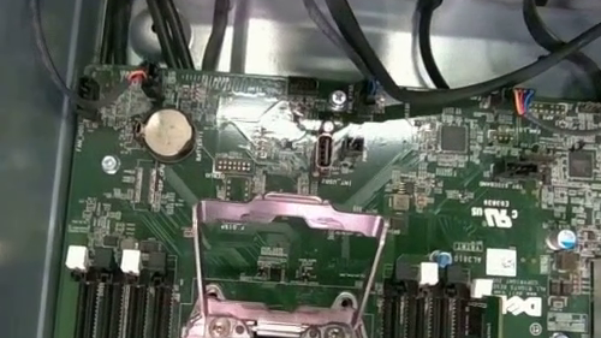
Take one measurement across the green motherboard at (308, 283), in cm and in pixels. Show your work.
Real span ≈ 22.4 cm
Endpoints: (60, 283), (591, 283)
Span in the image = 591 − 60 = 531 px
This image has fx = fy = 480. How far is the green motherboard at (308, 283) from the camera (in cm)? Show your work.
Depth = focal length × real span / span in the image = 480 × 22.4 / 531 = 20.2 cm
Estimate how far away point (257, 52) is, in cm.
22.4
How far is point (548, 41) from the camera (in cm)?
20.1
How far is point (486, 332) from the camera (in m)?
0.176
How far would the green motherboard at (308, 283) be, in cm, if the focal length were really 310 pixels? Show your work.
Depth = focal length × real span / span in the image = 310 × 22.4 / 531 = 13.1 cm
